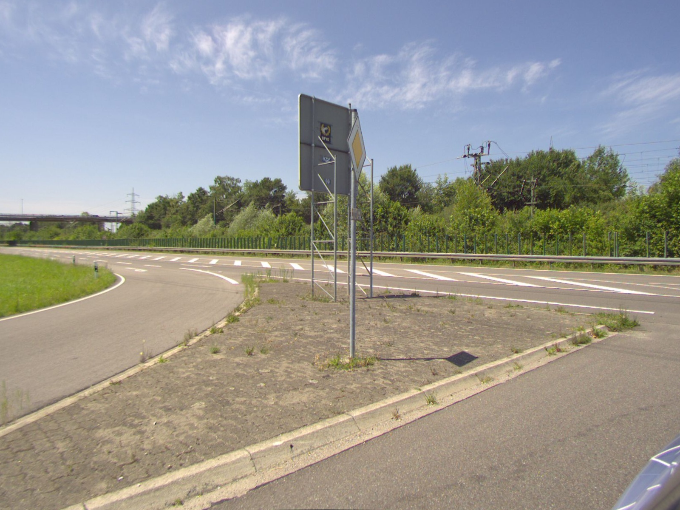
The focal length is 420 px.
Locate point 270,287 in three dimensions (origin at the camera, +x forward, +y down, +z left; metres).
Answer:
(14.61, 1.08, 2.42)

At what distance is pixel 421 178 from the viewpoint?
68772 millimetres

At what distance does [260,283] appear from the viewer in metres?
16.3

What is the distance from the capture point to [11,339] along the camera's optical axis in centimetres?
696

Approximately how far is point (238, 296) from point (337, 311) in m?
4.68

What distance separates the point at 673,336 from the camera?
7.60m

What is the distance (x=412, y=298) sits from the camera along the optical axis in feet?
37.5

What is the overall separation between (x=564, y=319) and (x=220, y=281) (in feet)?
44.0

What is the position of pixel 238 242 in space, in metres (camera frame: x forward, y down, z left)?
(48.81, -1.41, 11.87)

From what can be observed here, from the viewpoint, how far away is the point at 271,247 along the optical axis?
43.7 meters

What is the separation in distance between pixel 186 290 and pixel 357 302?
7248mm

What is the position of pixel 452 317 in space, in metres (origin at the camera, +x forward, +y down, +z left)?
(8.45, 1.18, -2.22)

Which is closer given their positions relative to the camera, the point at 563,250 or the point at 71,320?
the point at 71,320

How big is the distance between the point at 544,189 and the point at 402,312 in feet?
171

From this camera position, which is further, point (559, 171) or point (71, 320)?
point (559, 171)

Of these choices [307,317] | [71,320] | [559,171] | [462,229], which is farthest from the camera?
[559,171]

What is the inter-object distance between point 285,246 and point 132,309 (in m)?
28.8

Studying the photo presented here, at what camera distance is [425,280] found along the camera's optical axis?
18013 millimetres

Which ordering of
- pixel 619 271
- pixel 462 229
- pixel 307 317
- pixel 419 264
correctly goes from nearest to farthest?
1. pixel 307 317
2. pixel 619 271
3. pixel 419 264
4. pixel 462 229

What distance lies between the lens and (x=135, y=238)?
63531 mm

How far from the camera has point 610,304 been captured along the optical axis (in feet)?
37.6

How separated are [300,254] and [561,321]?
30.8 metres

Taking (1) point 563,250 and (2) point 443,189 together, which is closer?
(1) point 563,250
